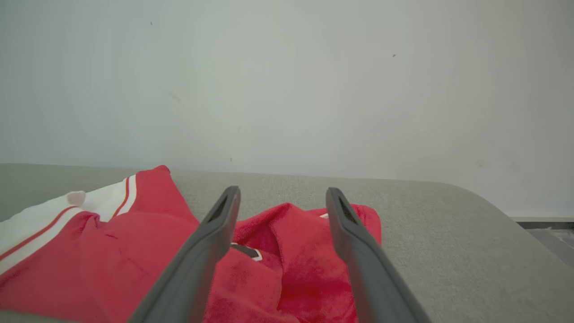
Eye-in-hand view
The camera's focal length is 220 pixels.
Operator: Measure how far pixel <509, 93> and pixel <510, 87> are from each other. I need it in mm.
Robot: Approx. 18 mm
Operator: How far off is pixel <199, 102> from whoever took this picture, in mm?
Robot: Approx. 563 mm
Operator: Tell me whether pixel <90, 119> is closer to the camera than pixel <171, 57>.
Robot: No
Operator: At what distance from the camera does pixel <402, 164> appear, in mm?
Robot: Approx. 640 mm
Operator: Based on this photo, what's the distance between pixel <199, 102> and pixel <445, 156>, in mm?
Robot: Approx. 692 mm
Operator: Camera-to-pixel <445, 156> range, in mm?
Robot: Approx. 623 mm
